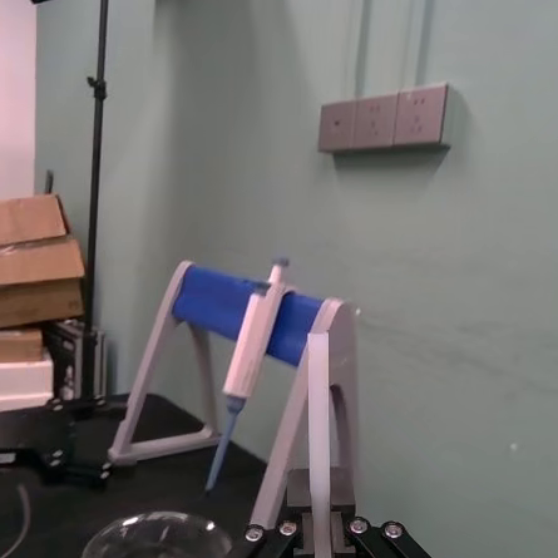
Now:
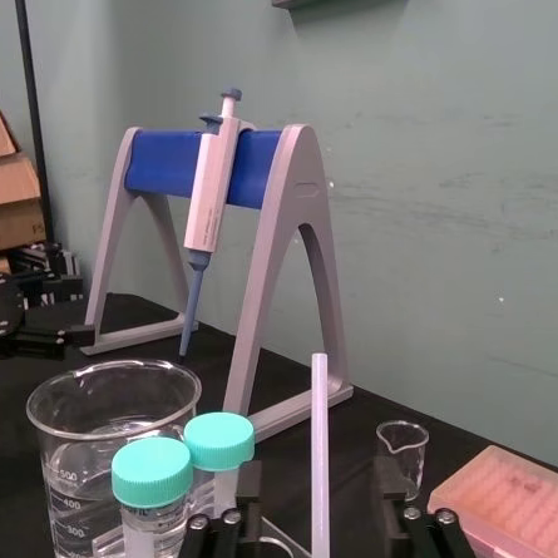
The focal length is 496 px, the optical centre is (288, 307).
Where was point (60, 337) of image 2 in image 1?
[105, 471]
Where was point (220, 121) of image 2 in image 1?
[268, 285]
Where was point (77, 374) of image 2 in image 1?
[123, 523]
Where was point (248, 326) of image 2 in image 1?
[275, 475]
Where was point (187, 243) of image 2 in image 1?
[226, 388]
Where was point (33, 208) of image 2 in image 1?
[72, 286]
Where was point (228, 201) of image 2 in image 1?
[268, 352]
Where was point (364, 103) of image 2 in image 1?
[393, 245]
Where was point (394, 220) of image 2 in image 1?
[414, 353]
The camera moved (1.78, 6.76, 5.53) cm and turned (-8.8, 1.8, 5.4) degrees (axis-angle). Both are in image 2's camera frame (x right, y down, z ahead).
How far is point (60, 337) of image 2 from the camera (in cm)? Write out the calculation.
Match in image 1: (105, 471)
Lens distortion: small
With the camera's turn undone = (105, 471) rotated by (8.8, -1.8, -5.4) degrees = (107, 408)
Parallax in y = 408 - 337 = 71 px
Pixels from centre = 408 - 307 = 101 px
Depth = (focal length * move down - pixels from centre * move ahead) / parallax = (496 * 6.76 - 101 * 5.53) / 71 = (3352.96 - 558.53) / 71 = 2794.43 / 71 = 39.4 cm
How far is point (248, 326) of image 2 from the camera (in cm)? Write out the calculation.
Match in image 1: (275, 475)
Lens distortion: small
With the camera's turn undone = (275, 475) rotated by (8.8, -1.8, -5.4) degrees = (272, 395)
Parallax in y = 395 - 326 = 69 px
Pixels from centre = 395 - 307 = 88 px
Depth = (focal length * move down - pixels from centre * move ahead) / parallax = (496 * 6.76 - 88 * 5.53) / 69 = (3352.96 - 486.64) / 69 = 2866.32 / 69 = 41.5 cm
